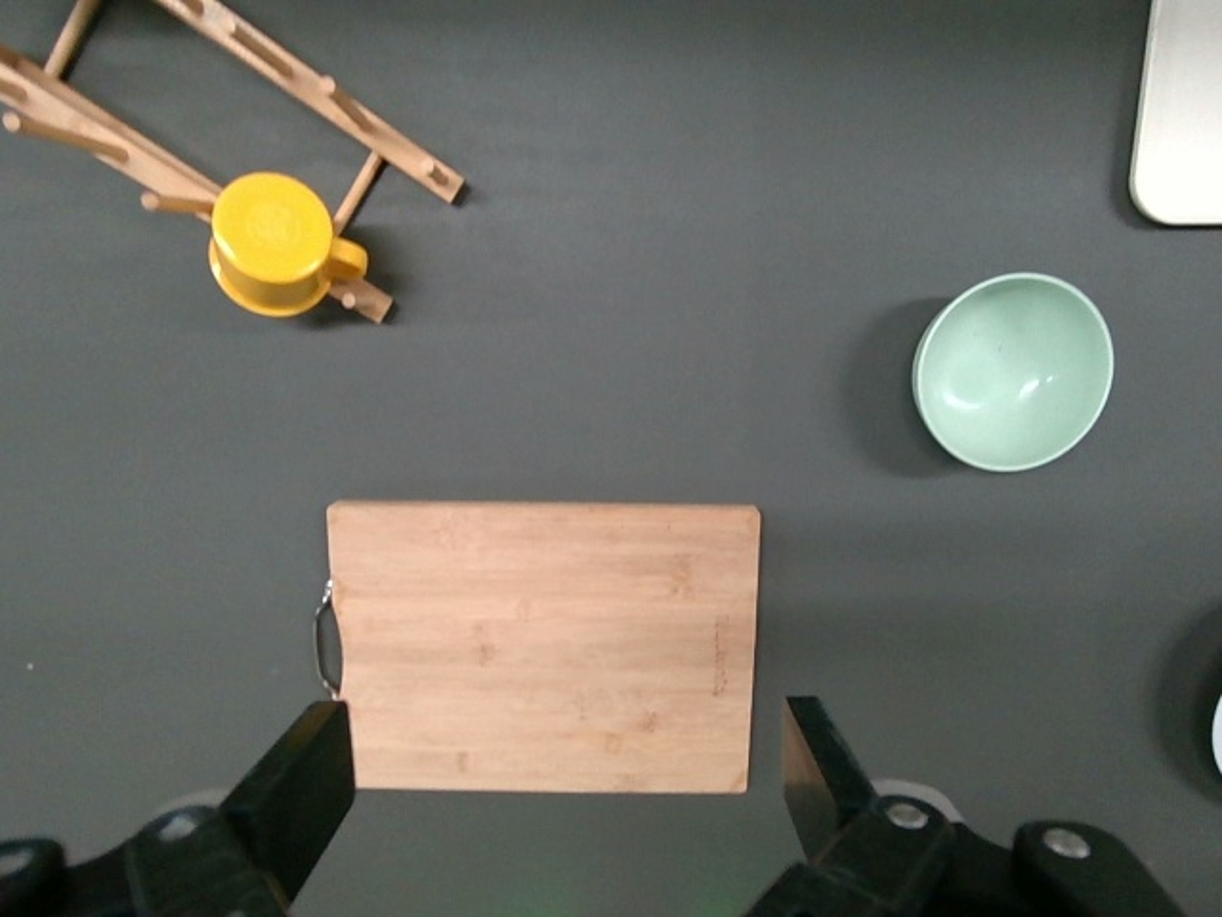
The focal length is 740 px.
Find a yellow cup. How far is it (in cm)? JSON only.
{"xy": [277, 241], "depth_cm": 44.3}
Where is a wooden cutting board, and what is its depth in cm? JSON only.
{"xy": [545, 644], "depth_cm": 58.5}
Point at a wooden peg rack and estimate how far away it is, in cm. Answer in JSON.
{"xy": [298, 75], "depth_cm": 48.2}
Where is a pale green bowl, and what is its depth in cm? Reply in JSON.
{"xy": [1012, 373], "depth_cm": 55.0}
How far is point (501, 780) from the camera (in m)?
0.605
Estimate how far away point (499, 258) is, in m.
0.547
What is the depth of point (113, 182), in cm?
53.7
